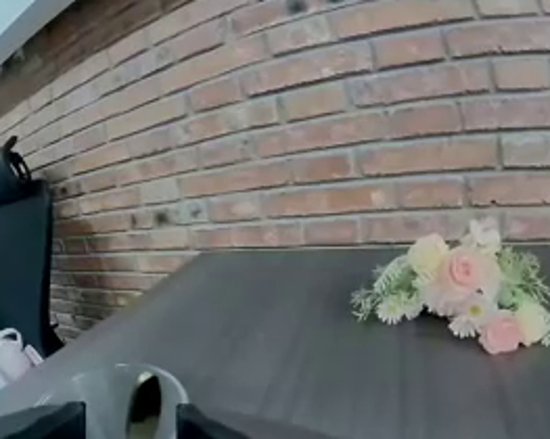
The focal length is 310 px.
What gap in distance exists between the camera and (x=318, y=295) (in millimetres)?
440

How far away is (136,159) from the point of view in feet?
2.271

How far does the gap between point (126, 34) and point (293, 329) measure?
695 mm

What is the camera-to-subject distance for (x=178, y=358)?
309 millimetres

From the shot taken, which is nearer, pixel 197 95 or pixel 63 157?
pixel 197 95

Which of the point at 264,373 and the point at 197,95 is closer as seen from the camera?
the point at 264,373

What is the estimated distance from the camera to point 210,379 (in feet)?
0.912

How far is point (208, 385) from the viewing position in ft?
0.883

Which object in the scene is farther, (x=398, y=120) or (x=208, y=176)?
(x=208, y=176)

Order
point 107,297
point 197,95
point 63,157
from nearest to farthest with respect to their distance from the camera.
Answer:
1. point 197,95
2. point 63,157
3. point 107,297

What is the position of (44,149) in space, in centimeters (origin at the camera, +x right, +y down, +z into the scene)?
(-66.1, -23.3, 76.5)

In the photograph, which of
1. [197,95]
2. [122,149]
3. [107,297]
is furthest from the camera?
[107,297]

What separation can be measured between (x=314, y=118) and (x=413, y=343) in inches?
15.84

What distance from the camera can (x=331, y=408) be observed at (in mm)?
243

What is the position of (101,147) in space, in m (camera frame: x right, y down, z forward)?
(-0.423, -0.196, 0.712)

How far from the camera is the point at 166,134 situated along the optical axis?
0.660 meters

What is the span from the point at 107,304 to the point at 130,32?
758 mm

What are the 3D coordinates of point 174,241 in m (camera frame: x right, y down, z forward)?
(-0.230, 0.051, 0.718)

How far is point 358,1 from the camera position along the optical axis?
51.7cm

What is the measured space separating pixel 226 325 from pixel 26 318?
0.636m

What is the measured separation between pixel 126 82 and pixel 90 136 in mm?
181

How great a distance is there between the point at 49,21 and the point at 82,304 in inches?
34.21

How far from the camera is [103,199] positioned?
74.7cm
